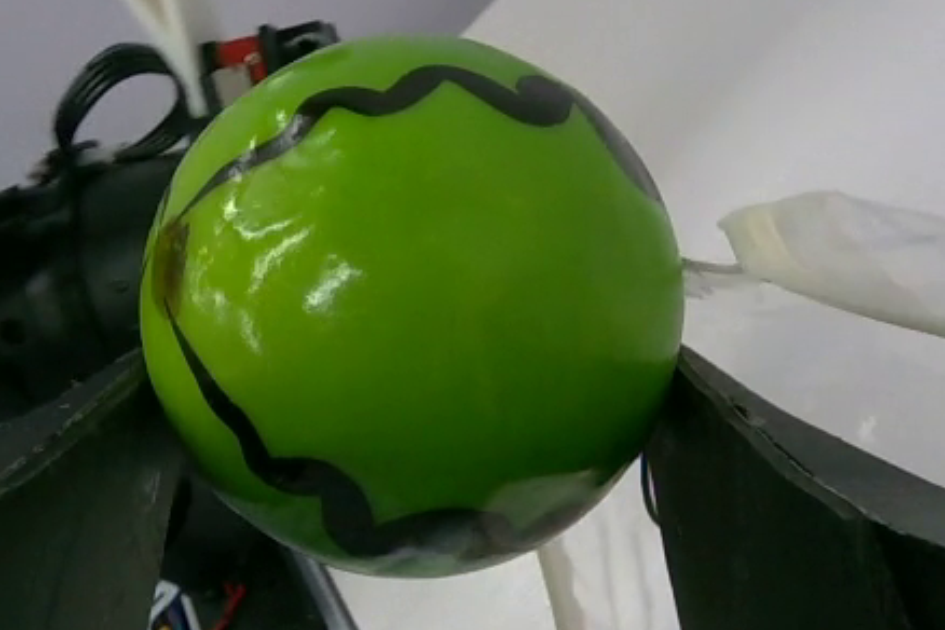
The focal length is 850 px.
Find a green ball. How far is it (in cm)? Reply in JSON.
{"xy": [413, 298], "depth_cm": 9.9}
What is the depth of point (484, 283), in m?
0.10
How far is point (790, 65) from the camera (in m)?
0.50
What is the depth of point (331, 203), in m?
0.10
